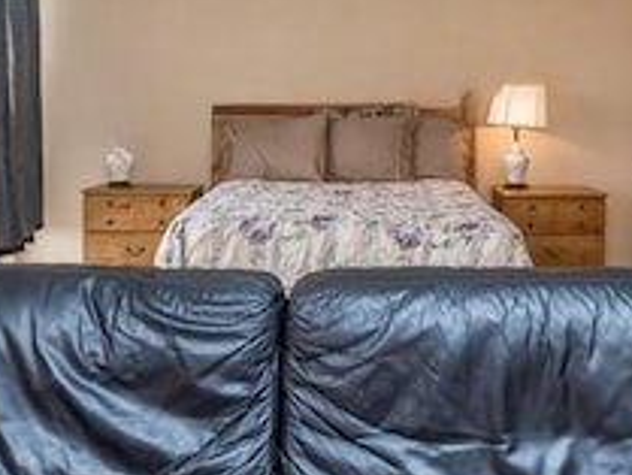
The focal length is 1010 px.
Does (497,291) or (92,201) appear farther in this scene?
(92,201)

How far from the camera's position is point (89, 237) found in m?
6.01

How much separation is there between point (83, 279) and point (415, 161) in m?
4.28

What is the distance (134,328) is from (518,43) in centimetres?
493

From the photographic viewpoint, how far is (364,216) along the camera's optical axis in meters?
4.38

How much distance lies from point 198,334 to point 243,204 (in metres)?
2.89

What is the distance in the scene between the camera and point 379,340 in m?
1.87

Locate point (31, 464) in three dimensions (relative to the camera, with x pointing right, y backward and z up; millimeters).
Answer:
(-492, -1870, -390)

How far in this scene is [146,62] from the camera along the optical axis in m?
6.33

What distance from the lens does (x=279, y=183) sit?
585 cm

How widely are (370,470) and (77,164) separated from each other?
489cm

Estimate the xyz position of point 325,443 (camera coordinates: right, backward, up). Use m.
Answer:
(0.02, -1.88, -0.37)

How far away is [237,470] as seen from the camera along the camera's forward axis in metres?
1.88

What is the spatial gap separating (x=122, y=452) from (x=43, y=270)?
380 millimetres

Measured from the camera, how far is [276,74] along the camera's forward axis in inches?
249

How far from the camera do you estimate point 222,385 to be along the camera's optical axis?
1883 millimetres

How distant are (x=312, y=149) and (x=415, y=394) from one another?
4226mm

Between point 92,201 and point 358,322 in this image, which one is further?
point 92,201

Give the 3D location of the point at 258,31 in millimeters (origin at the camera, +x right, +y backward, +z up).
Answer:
(-353, -6303, 1297)

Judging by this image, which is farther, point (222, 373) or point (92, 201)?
point (92, 201)

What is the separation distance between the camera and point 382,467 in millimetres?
1863
